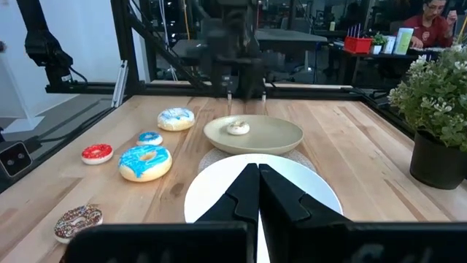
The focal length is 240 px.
Moving straight at a fixed speed, which of the potted plant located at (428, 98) or the white donut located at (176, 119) would take the camera more seconds to touch?
The white donut.
If the image were flipped top to bottom before planning, on which side, right or left, would the potted plant appear?
Right.
For an arm entering from the right edge of the camera's view, which of the potted plant or the white donut is first in line?
The potted plant.
